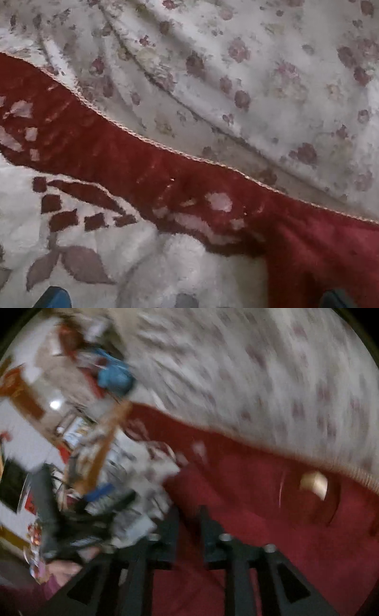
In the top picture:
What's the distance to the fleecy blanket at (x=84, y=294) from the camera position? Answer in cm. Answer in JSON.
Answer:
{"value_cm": 18.5}
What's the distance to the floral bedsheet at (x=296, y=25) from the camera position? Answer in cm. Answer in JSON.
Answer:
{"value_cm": 32.5}
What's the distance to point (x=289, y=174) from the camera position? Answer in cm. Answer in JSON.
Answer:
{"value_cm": 33.2}
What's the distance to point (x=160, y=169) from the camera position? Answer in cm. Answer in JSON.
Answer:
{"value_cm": 33.0}
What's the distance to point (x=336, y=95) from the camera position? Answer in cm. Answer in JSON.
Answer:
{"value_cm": 30.6}
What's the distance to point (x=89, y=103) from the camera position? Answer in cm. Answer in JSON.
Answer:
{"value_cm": 36.7}
